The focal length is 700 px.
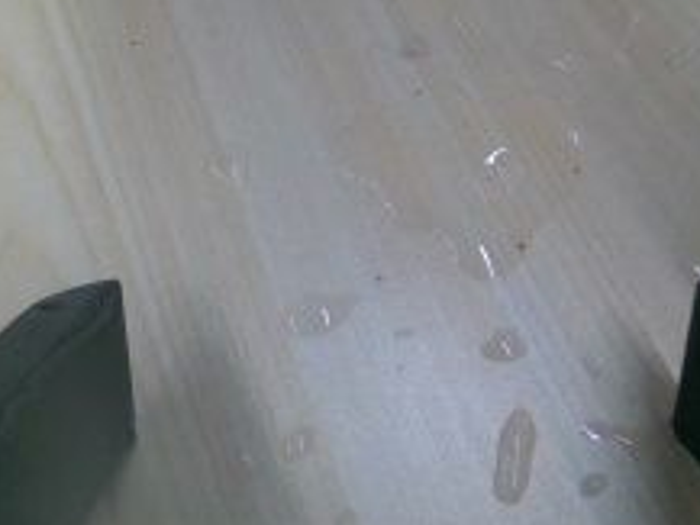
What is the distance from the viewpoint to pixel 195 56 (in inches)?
5.52

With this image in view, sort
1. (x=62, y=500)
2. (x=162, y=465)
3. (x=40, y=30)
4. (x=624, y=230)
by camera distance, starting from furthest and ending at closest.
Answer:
(x=40, y=30) → (x=624, y=230) → (x=162, y=465) → (x=62, y=500)

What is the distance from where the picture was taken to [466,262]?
0.381 feet

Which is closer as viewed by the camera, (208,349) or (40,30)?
(208,349)

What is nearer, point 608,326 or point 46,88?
point 608,326

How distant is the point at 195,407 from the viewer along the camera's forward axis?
0.104m

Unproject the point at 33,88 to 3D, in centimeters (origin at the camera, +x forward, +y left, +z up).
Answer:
(13.6, 6.1, 3.4)

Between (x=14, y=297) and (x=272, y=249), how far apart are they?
0.140ft

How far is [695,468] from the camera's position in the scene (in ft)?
0.323

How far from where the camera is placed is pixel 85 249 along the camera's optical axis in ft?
0.385

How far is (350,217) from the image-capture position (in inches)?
4.76

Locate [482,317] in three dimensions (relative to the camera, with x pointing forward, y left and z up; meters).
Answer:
(0.111, -0.021, -0.009)

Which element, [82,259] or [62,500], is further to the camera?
[82,259]

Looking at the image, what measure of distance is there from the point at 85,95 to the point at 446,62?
0.070 metres

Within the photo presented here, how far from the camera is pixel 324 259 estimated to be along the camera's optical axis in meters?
0.117

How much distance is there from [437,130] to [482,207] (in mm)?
18

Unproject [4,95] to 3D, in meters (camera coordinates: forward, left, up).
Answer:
(0.135, 0.067, 0.032)

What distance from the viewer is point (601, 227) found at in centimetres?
12.0

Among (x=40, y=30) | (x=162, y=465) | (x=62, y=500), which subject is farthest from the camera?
(x=40, y=30)

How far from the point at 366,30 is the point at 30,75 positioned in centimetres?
6.7

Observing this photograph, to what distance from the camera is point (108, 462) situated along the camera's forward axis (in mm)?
92

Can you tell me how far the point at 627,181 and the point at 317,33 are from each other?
0.220 ft
